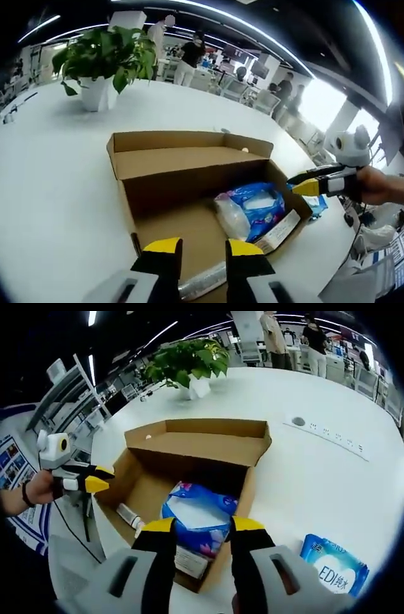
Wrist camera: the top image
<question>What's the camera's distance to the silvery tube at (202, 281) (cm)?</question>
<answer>12.4 cm</answer>
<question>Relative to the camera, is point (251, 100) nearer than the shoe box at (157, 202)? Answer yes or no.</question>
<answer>no</answer>
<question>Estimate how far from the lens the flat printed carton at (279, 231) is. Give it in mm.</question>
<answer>178 mm</answer>
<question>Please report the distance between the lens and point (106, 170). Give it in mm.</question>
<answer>240 mm</answer>
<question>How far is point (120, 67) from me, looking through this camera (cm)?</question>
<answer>28.8 cm</answer>
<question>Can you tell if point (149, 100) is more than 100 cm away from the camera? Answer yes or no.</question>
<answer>no</answer>
